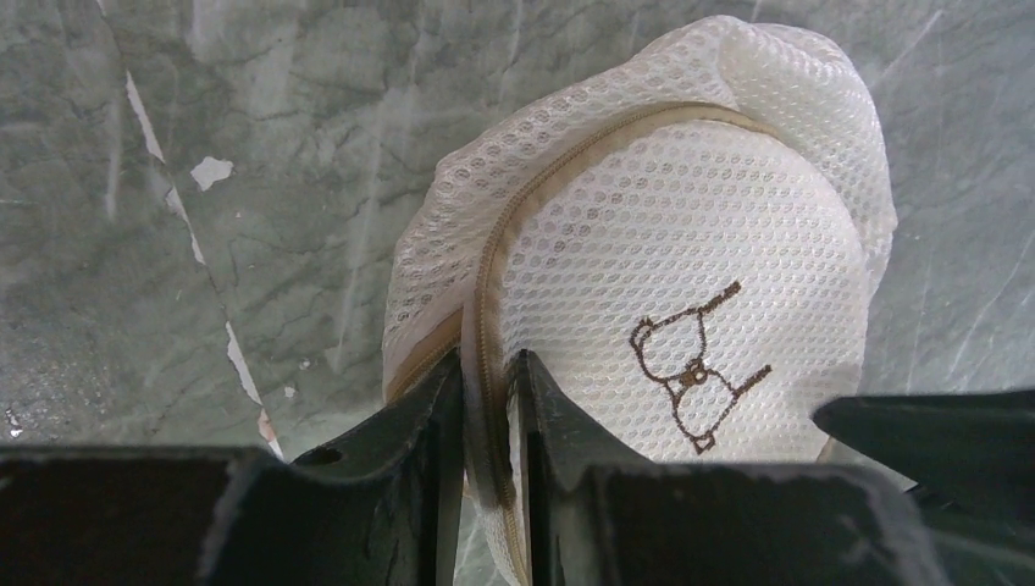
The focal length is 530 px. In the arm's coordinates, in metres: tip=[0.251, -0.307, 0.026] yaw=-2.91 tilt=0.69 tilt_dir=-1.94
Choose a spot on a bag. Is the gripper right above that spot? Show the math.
Bag: at (645, 238)
Going straight down, the gripper lands at: (476, 339)
Gap right in the image ≈ 0.039 m
Gap up in the image ≈ 0.034 m
Image right, in the arm's axes = (cos(yaw), sin(yaw)) = (cos(-2.91), sin(-2.91)) = (-0.973, -0.230)
Image up, in the arm's axes = (-sin(yaw), cos(yaw)) = (0.230, -0.973)
Move = gap right · image right + gap up · image up = 0.039 · (-0.973, -0.230) + 0.034 · (0.230, -0.973) = (-0.030, -0.042) m
Goal = tip + move = (0.251, -0.307) + (-0.030, -0.042) = (0.221, -0.349) m
Length of the move = √((-0.030)² + (-0.042)²) = 0.052 m
Lined up (within 0.02 m)? 0.052 ≥ 0.02, so no
